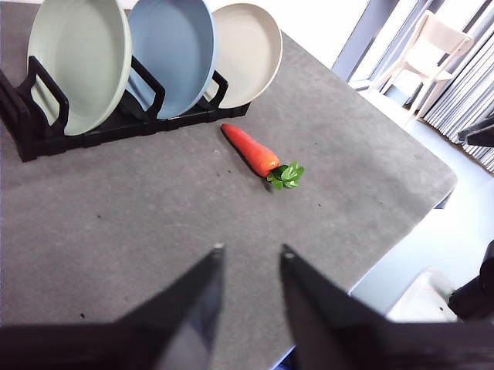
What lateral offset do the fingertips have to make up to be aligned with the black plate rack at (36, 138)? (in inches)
10.6 left
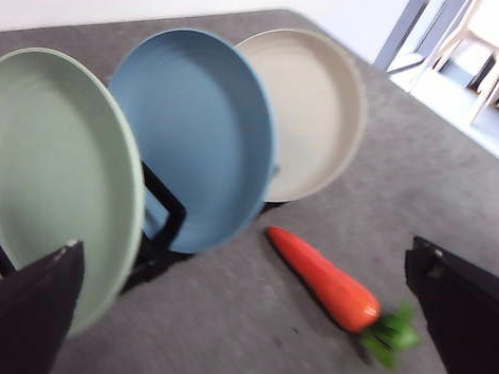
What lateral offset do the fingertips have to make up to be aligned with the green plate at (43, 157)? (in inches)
6.2 left
